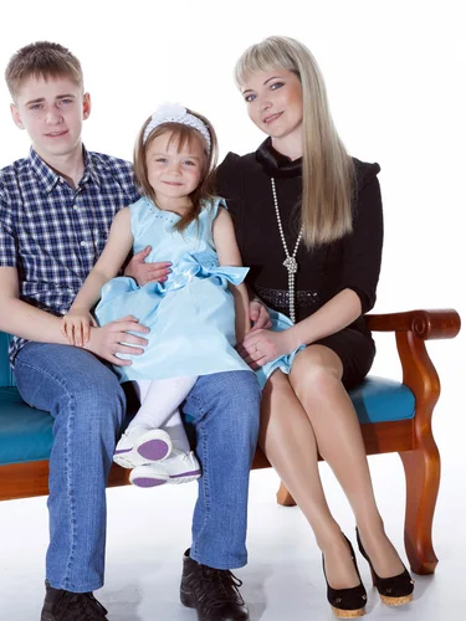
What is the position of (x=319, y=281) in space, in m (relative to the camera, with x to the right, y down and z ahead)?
(0.25, -0.08, 3.03)

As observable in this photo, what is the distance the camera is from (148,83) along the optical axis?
197 inches

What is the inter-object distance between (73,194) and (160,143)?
33 cm

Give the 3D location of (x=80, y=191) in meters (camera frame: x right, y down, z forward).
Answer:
(-0.44, -0.34, 3.00)

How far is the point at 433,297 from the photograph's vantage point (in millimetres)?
5644

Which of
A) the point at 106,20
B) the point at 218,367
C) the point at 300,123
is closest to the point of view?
the point at 218,367

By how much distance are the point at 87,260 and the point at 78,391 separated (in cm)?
60

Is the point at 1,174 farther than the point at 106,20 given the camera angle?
No

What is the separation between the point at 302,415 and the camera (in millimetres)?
2685

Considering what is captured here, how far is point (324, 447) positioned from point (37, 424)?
2.40 feet

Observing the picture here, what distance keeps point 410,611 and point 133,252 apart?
4.00ft

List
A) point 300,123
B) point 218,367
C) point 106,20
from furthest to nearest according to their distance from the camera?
point 106,20 > point 300,123 > point 218,367

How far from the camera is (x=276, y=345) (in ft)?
9.02

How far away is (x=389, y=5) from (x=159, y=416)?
135 inches

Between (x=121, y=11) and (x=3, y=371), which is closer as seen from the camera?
(x=3, y=371)

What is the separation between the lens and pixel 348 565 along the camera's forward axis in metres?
2.64

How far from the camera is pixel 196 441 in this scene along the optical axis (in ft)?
8.74

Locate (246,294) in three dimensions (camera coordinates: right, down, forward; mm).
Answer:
(37, -42, 2832)

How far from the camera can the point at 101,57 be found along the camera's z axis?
4.88 meters

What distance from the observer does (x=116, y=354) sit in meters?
2.64

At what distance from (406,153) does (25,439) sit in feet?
11.4

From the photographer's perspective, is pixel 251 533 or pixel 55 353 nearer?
pixel 55 353

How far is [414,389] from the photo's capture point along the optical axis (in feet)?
9.70
